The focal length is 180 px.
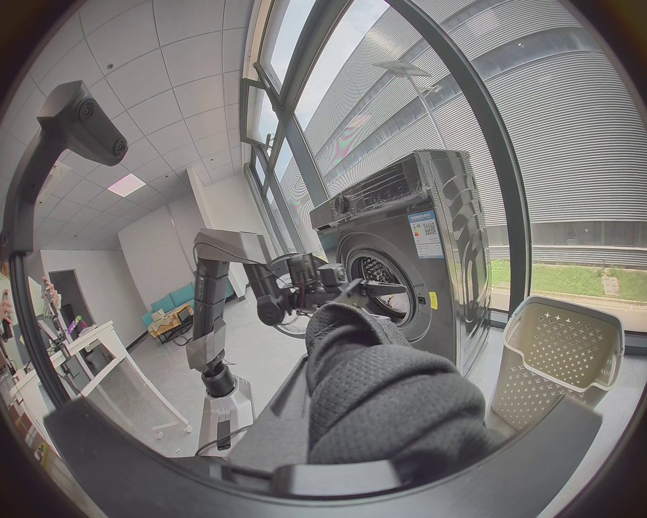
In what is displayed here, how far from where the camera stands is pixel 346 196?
0.510 meters

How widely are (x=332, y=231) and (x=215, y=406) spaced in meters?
0.665

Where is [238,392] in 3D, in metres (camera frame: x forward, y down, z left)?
(0.361, 0.346, 0.222)

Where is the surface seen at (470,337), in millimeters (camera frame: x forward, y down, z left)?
(418, 241, -454)

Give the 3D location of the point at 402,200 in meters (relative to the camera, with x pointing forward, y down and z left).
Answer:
(0.355, -0.128, -0.173)

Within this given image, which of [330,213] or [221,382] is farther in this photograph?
[330,213]

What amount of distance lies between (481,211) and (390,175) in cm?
34.4

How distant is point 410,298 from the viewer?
1.516 feet

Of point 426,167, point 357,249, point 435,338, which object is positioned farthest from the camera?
point 357,249

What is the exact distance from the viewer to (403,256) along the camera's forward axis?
0.431 m

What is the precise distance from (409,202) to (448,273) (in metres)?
0.177

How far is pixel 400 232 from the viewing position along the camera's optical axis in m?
0.411

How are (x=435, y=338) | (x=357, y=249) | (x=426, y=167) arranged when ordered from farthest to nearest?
(x=357, y=249), (x=435, y=338), (x=426, y=167)

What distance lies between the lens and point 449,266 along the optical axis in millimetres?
330

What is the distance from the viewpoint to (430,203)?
0.311m

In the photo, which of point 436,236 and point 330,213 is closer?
point 436,236

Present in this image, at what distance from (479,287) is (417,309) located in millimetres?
222

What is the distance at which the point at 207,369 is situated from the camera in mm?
336

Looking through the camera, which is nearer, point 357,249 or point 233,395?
point 233,395

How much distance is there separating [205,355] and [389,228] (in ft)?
1.807

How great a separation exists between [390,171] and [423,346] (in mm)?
516

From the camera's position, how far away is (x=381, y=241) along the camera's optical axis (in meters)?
0.480

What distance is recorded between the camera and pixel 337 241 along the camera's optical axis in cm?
66.9
